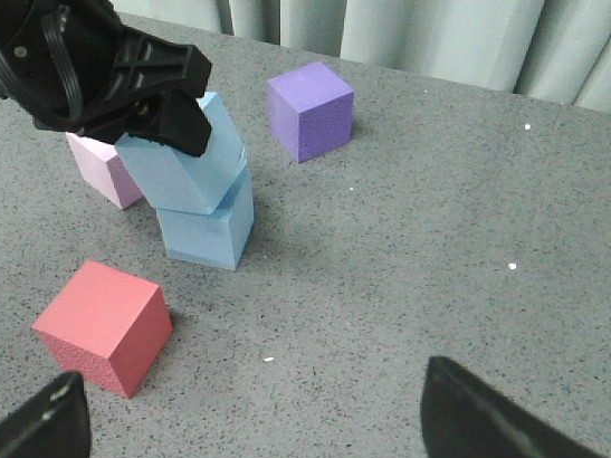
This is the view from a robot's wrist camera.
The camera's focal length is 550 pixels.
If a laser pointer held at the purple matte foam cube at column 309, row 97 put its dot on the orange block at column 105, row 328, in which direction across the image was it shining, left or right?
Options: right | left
left
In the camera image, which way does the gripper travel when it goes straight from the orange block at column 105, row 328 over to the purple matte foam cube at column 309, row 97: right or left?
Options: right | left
right
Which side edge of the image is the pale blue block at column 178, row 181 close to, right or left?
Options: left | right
left
